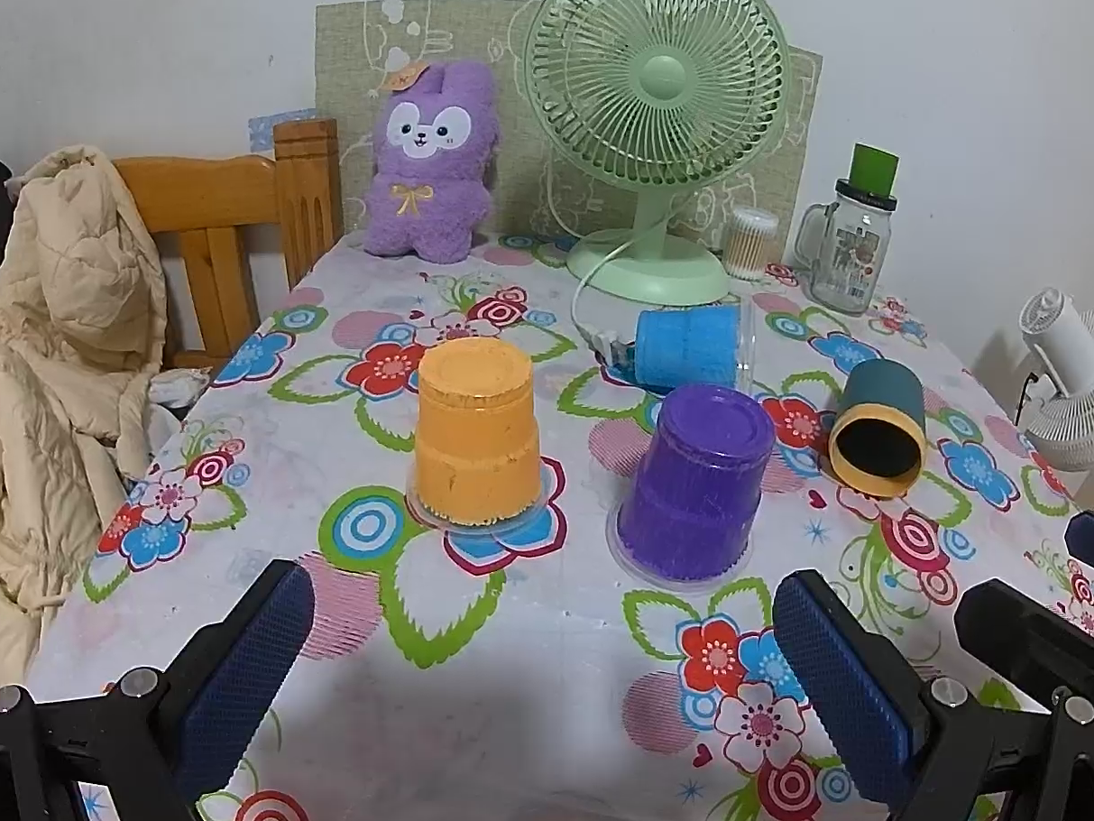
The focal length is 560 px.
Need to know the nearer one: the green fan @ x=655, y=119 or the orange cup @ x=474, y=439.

Should be the orange cup.

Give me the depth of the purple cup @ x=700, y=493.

I'd estimate 22.6 cm.

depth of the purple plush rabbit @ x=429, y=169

Around 51.7 cm.

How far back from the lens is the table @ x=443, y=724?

I'd estimate 19.2 cm.

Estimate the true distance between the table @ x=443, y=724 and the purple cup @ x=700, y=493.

Just about 14.3 cm.

